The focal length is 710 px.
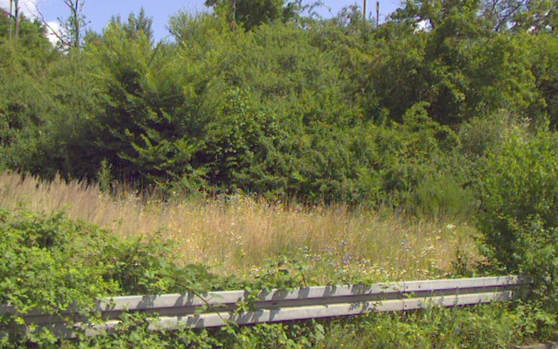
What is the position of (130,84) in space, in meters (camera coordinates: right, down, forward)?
(-4.48, -2.62, 21.07)

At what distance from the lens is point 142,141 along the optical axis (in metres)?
20.3

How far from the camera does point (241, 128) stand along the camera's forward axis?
21.4 meters

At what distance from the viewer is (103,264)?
6443 millimetres

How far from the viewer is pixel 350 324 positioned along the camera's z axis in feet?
24.3

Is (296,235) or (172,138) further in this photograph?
(172,138)

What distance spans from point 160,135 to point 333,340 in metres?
14.4

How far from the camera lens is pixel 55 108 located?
24.7 m

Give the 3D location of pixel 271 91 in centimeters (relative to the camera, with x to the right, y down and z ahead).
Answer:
(-36, -283, 2576)

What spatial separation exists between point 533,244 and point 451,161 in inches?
448

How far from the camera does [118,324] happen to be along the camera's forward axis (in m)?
5.40

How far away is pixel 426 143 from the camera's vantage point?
72.2 feet

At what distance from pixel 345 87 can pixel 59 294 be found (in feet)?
72.5

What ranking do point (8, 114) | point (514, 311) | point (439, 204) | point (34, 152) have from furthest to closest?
point (8, 114), point (34, 152), point (439, 204), point (514, 311)

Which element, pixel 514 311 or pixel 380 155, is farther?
pixel 380 155

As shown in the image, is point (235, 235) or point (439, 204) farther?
point (439, 204)

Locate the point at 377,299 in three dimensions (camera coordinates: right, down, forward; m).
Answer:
(1.02, 1.30, 7.82)

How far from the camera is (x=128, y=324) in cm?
564

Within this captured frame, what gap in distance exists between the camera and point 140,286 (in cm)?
659

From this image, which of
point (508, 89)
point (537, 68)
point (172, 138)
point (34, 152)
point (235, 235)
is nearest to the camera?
point (235, 235)

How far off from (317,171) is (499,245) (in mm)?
10126

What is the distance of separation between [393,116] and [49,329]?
20966 mm

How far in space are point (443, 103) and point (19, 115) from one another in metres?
14.3
